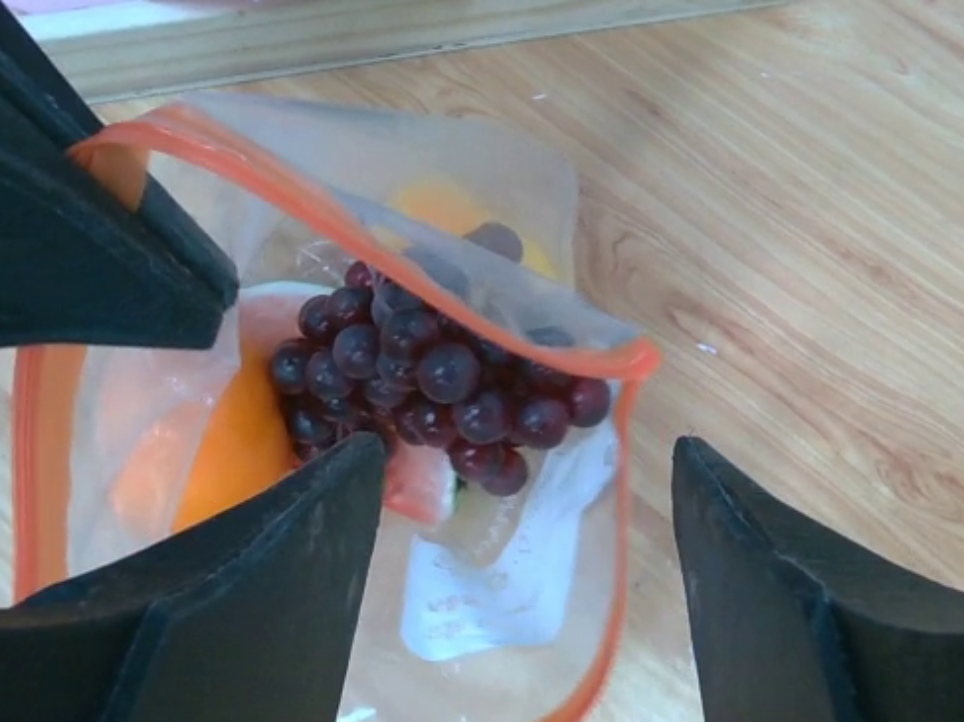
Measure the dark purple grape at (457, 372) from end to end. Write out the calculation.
Real span ≈ 1.9 cm
Endpoints: (418, 372), (480, 372)
Span in pixels = 480 - 418 = 62 px
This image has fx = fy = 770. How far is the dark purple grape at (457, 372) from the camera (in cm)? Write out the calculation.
Distance from the camera = focal length · real span / span in pixels = 770 · 1.9 / 62 = 23.6 cm
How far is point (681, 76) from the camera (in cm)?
42.3
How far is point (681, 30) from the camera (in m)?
0.43
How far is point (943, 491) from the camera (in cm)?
36.6
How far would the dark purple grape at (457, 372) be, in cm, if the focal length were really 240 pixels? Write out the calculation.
Distance from the camera = focal length · real span / span in pixels = 240 · 1.9 / 62 = 7.4 cm
